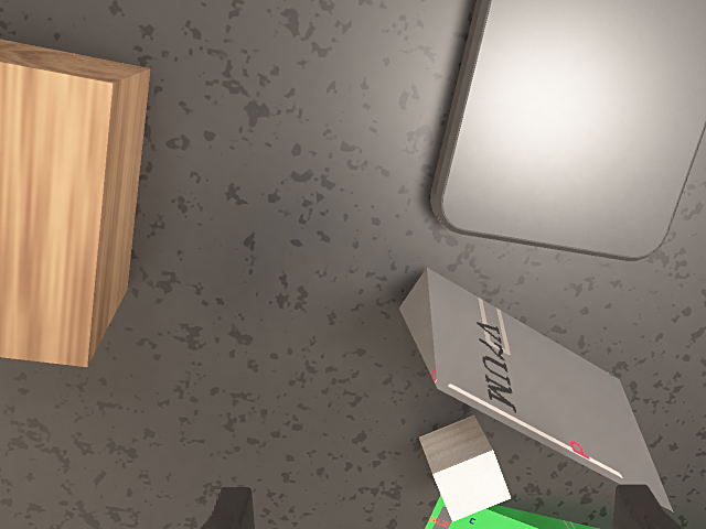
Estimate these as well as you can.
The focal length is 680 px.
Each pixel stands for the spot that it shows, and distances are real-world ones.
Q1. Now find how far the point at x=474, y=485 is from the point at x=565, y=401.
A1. About 4.0 centimeters

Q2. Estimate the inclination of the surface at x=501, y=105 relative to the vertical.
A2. About 90°

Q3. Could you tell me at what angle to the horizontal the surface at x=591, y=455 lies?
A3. About 73°

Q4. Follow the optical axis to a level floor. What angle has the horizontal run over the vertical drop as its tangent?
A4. About 21°

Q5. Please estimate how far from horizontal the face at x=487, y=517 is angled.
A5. About 13°

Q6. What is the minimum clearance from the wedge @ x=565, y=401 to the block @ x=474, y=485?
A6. About 2.0 centimeters

